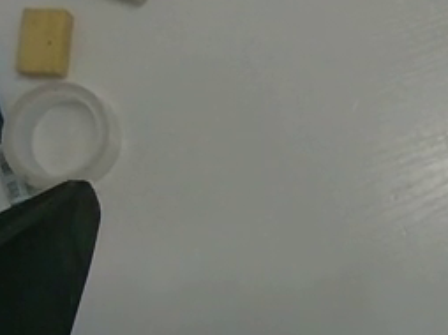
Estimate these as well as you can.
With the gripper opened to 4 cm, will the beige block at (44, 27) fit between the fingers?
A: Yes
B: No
A
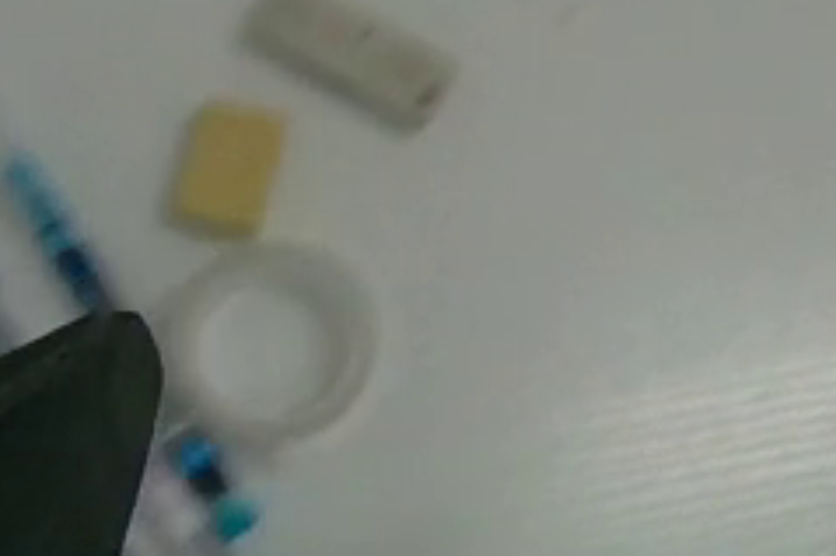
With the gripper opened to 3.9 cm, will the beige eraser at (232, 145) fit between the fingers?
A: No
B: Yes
B
